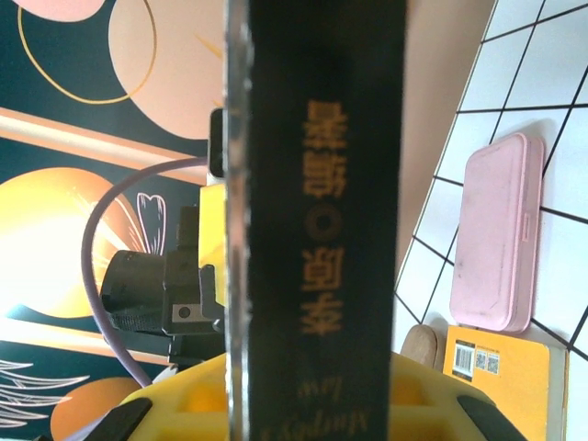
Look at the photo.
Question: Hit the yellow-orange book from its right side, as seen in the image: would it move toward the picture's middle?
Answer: yes

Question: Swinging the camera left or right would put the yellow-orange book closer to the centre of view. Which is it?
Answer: right

